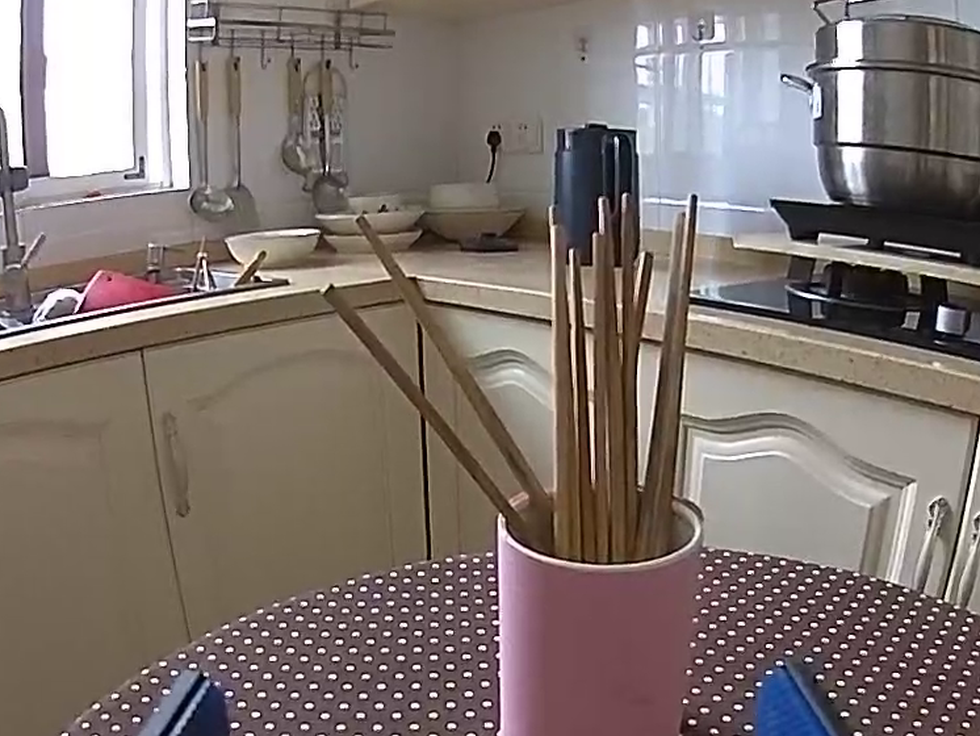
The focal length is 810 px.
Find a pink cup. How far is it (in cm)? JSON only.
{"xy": [595, 645], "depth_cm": 29.7}
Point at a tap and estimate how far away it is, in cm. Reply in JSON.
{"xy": [11, 178], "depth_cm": 111.2}
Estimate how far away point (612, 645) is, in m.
0.30
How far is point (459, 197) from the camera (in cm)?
166.6
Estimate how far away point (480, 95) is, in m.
1.79
